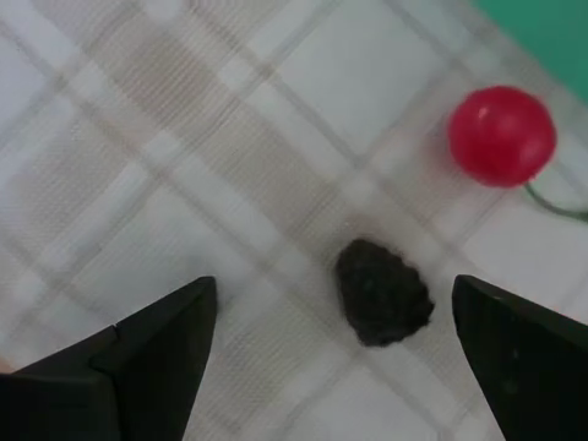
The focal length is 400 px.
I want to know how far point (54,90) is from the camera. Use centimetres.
10.2 cm.
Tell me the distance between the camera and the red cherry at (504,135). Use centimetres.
9.5 cm.
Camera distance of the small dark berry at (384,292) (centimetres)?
9.7 cm.
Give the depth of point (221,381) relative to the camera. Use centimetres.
10.6 cm.
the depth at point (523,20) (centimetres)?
10.7 cm.
